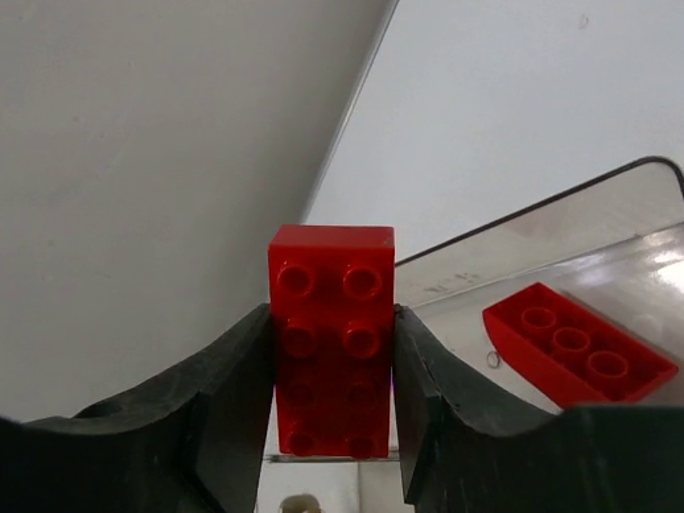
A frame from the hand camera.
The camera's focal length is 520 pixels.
Q: Which one is closer up, the spot at (543,199) or the spot at (305,170)?
A) the spot at (543,199)
B) the spot at (305,170)
A: A
Q: What's nearer the camera in this picture, the spot at (293,303) or the spot at (650,271)?
A) the spot at (293,303)
B) the spot at (650,271)
A: A
Q: Which is closer: the spot at (24,65), the spot at (458,232)?
A) the spot at (24,65)
B) the spot at (458,232)
A: B
Q: I want to know how far the spot at (297,112) is from the camera.
A) 16.7 inches
B) 8.8 inches
A: A
Q: What's the distance between the spot at (293,303) and the spot at (297,112)?
A) 7.2 inches
B) 12.7 inches
C) 22.2 inches
D) 38.9 inches
A: B
Q: Please determine how far apart the spot at (543,199) and the spot at (305,170) are.
A) 4.8 inches
B) 9.8 inches
C) 19.9 inches
A: B
Q: Could you work out the distance between the spot at (458,232) and the spot at (24,65)?
A) 11.5 inches
B) 5.4 inches
A: A
